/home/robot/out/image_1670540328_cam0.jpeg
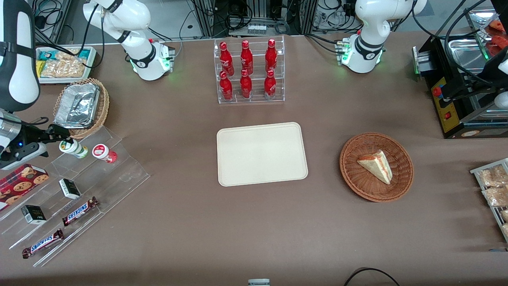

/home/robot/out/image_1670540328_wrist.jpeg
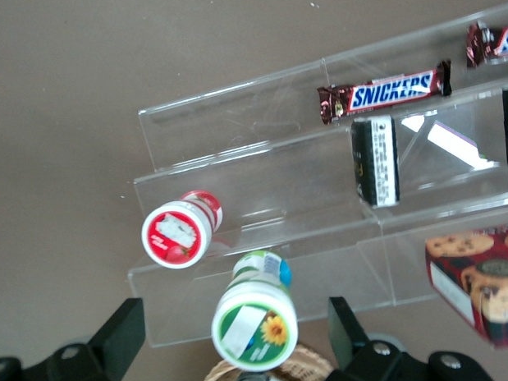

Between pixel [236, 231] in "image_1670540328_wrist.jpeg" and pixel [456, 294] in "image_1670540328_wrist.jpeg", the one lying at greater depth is pixel [236, 231] in "image_1670540328_wrist.jpeg".
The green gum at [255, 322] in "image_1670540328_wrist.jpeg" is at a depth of 20 cm.
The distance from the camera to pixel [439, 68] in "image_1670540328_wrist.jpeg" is 33 cm.
